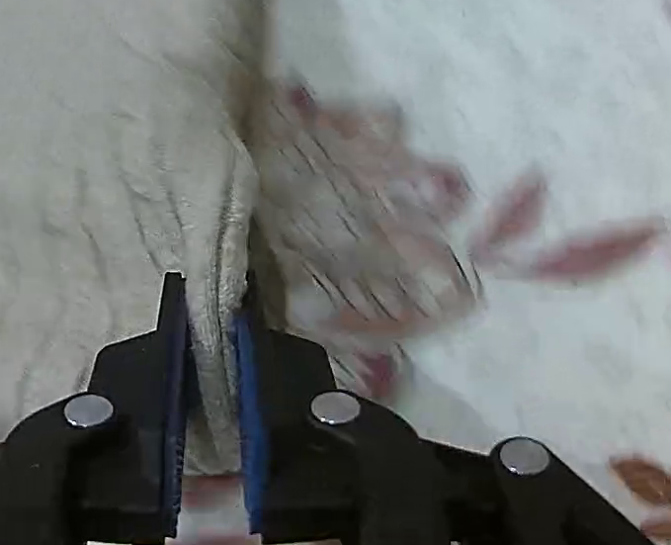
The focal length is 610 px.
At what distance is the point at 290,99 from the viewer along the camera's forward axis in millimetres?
207

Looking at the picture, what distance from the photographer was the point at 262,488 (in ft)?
0.24

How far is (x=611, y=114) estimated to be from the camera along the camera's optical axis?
17.2 centimetres

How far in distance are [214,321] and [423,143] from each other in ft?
0.33

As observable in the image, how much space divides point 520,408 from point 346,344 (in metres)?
0.05

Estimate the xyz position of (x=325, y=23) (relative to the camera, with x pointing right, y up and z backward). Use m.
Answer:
(-0.002, 0.094, -0.219)

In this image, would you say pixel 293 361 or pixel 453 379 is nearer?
pixel 293 361

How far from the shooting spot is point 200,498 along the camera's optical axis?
0.15m

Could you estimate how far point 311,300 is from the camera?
0.17m

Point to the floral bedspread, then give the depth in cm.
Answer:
(560, 89), 18.1 cm

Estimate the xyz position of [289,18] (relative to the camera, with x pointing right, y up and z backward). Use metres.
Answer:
(-0.016, 0.099, -0.224)

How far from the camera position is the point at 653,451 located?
134 mm

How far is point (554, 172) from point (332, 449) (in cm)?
12.2

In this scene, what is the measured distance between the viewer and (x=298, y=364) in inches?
3.70

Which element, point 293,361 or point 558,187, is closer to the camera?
point 293,361

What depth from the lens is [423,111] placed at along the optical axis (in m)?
0.19

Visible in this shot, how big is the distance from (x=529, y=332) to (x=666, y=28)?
0.387 ft

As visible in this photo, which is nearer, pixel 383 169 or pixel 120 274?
pixel 120 274
